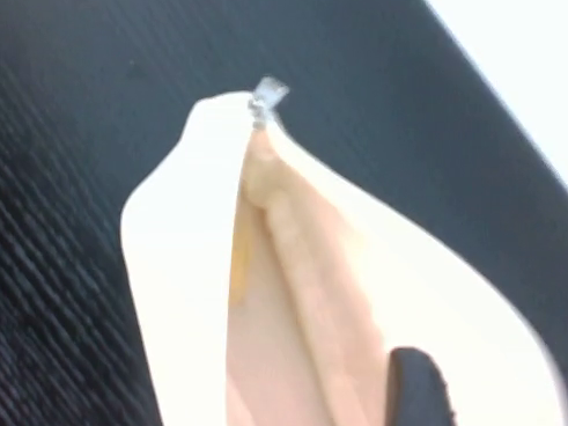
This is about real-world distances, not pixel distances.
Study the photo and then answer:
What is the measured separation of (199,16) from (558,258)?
0.596ft

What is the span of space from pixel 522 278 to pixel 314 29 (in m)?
0.135

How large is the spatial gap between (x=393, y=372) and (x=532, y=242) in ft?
0.710

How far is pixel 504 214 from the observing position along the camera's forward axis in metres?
0.299

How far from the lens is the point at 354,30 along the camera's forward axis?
290mm

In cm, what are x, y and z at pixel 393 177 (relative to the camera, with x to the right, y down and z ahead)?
(4.4, -1.4, 28.2)

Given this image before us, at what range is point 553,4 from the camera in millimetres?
325

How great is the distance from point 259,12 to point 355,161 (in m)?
0.070

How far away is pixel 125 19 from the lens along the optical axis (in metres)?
0.252

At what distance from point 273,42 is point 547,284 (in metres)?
0.153

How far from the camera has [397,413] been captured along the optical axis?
0.303 ft

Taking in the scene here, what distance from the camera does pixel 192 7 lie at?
26.2 cm

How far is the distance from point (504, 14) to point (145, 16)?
0.541 feet

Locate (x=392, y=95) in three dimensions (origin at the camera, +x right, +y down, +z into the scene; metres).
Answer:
(0.045, -0.049, 0.291)

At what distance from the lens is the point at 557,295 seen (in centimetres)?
30.0

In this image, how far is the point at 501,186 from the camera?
0.995 feet

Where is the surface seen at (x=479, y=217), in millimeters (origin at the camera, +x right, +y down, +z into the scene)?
(82, 2, 294)

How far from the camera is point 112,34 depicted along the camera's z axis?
249 millimetres
